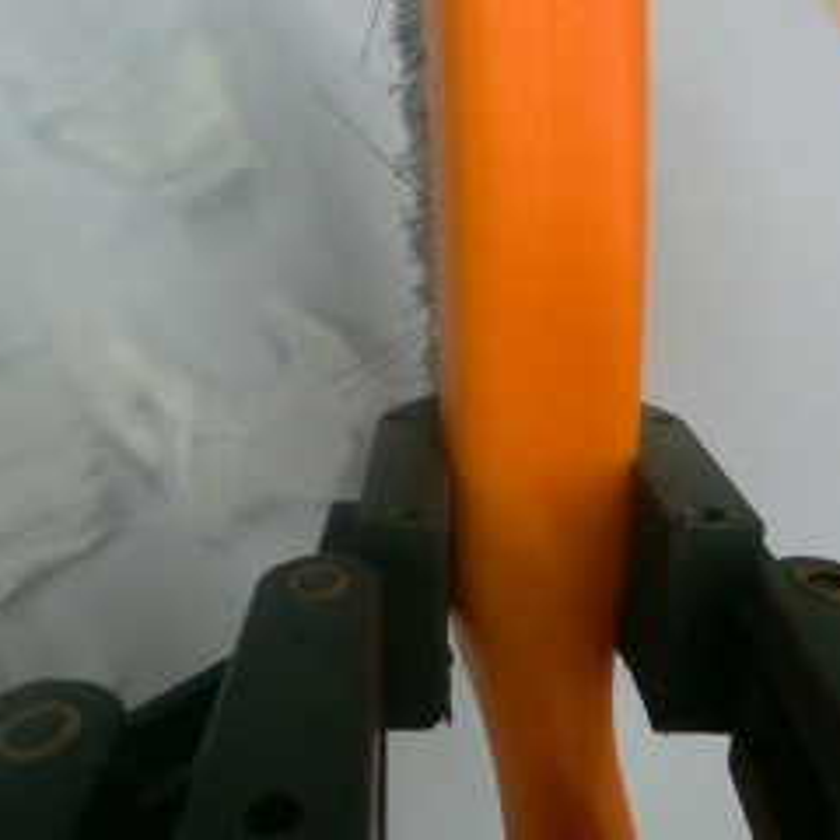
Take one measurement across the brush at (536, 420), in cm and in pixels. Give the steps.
Physical size ≈ 2.3 cm
Endpoints: (442, 420), (638, 420)
Size in the image = 638 - 442 = 196 px
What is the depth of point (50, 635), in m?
0.158
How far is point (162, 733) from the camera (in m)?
0.065
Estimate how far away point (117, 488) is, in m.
0.164
